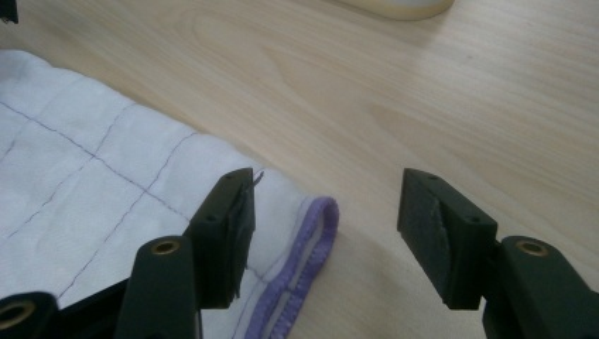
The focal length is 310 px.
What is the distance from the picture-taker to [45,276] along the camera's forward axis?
0.147 meters

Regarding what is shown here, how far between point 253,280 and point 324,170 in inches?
2.59

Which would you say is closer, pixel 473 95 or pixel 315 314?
pixel 315 314

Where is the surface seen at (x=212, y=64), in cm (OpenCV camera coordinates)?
(-5.8, -7.1, 20.7)

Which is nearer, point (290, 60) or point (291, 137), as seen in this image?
point (291, 137)

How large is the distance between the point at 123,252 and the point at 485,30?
0.246 meters

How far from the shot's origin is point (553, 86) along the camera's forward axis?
0.550 ft

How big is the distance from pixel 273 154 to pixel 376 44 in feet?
0.335

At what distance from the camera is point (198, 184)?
0.149 metres

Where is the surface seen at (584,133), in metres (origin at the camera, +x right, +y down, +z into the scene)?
(0.142, -0.018, 0.152)

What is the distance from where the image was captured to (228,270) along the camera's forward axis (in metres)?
0.072

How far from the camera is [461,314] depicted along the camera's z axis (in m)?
0.119

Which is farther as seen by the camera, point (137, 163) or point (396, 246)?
point (137, 163)

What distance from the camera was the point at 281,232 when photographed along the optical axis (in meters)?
0.117

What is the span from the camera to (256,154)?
0.168 meters

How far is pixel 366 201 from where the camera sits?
0.148 metres

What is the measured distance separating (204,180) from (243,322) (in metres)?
0.066
